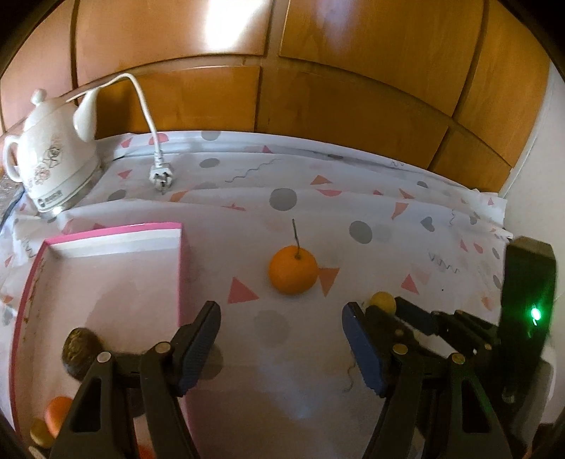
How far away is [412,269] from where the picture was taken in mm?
223

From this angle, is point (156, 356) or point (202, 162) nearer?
point (156, 356)

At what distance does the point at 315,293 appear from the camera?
184mm

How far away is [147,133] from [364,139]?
0.380 metres

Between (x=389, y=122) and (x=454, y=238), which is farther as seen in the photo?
(x=389, y=122)

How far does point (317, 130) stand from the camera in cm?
33.3

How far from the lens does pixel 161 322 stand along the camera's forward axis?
0.456ft

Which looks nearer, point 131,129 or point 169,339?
point 169,339

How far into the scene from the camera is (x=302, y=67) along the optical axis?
249 millimetres

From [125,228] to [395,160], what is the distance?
0.442m

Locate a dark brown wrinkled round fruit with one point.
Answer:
(79, 349)

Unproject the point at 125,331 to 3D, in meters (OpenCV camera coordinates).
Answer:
(-0.120, 0.066, 0.127)

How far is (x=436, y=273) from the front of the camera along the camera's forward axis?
8.89 inches

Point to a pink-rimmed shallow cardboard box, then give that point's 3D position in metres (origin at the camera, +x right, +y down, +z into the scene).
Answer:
(105,282), at (-0.157, 0.033, 0.147)

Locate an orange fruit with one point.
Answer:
[58,411]

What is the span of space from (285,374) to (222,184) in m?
0.223

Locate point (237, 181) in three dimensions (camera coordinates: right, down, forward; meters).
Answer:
(-0.055, -0.082, 0.266)

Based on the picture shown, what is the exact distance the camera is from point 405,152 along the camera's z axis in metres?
0.358

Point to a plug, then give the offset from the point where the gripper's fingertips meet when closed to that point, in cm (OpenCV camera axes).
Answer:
(161, 176), offset (-14.8, -12.2, 10.2)

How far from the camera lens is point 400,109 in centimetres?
29.1

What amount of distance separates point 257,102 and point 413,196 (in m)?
0.304
